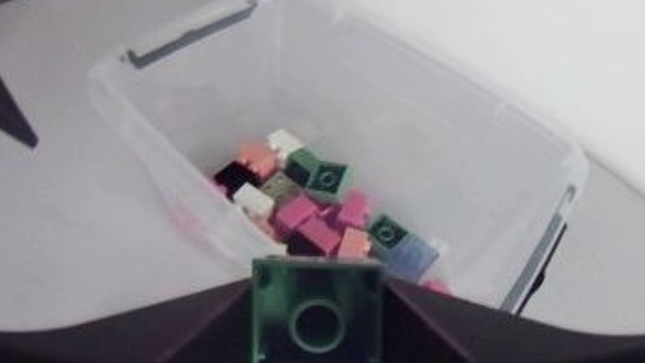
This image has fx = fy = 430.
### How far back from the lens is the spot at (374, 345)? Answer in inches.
4.0 inches

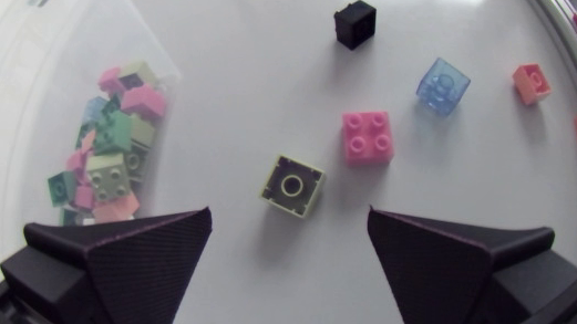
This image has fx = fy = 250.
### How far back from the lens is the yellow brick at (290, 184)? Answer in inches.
6.2 inches

